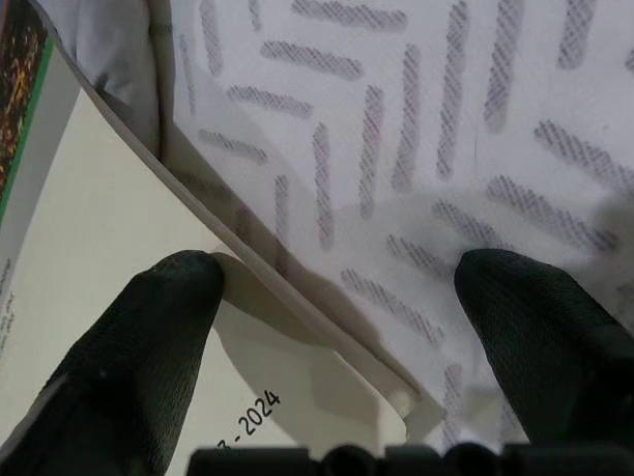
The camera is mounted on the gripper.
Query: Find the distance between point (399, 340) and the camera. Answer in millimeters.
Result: 107
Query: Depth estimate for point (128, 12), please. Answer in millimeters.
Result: 140
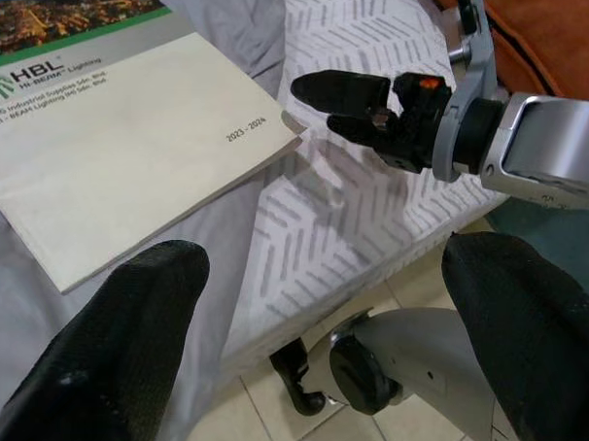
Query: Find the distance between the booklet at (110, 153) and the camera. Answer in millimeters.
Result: 262
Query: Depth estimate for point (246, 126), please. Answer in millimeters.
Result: 301
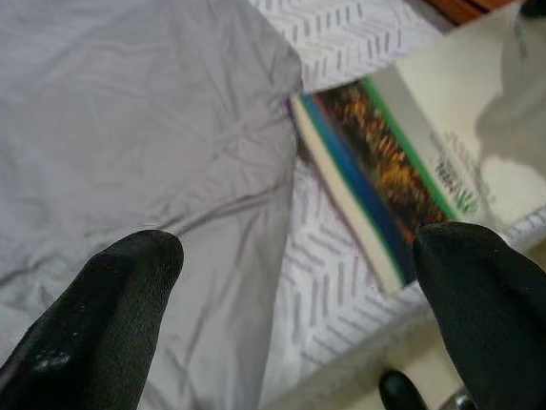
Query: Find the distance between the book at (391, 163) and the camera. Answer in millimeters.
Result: 363
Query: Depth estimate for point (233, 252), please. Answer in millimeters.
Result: 280
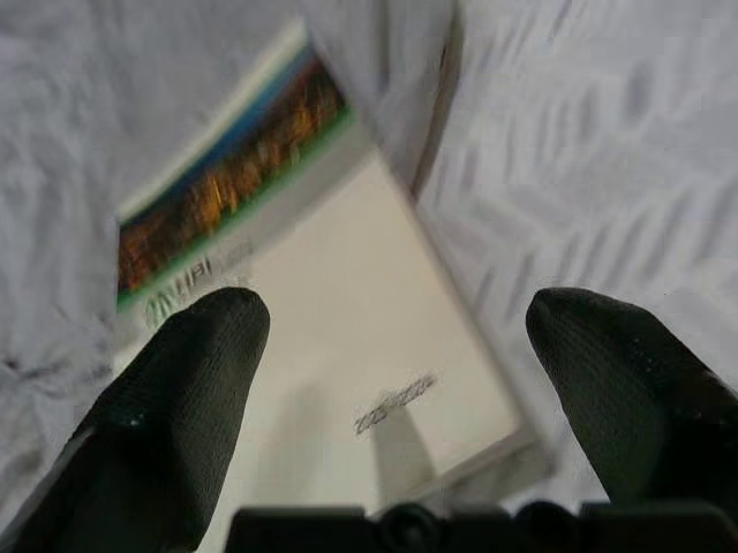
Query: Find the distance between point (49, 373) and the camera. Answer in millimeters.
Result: 283
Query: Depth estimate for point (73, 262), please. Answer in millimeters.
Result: 344
